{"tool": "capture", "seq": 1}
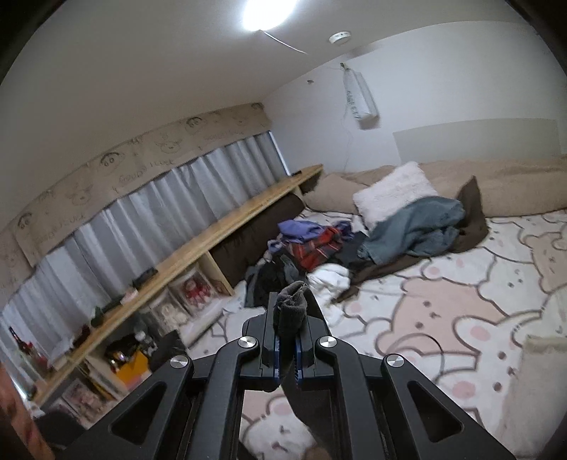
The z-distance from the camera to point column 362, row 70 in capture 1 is 0.90 metres.
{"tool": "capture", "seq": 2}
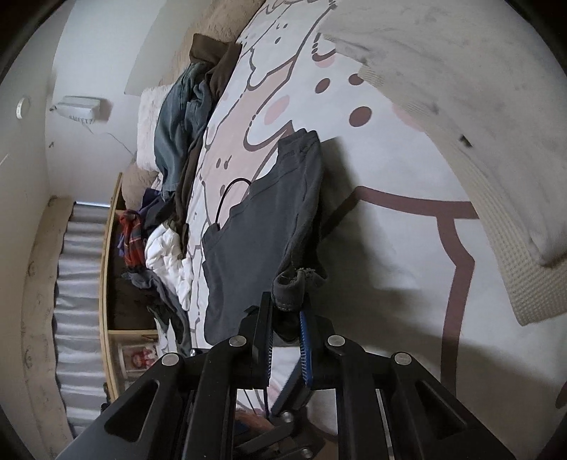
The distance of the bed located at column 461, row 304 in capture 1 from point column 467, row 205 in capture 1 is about 0.48 metres.
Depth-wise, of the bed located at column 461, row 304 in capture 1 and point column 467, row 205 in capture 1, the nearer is the bed located at column 461, row 304 in capture 1.
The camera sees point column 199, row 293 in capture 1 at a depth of 0.92 metres.
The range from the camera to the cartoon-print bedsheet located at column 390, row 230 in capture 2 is 0.14 metres.
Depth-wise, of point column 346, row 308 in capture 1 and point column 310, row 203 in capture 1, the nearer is point column 346, row 308 in capture 1.
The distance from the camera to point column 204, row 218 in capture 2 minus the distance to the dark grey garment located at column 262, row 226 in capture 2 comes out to 0.22 metres.
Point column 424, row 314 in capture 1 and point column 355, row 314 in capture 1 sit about 0.22 metres from each other.
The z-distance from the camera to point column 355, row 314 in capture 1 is 0.66 metres.
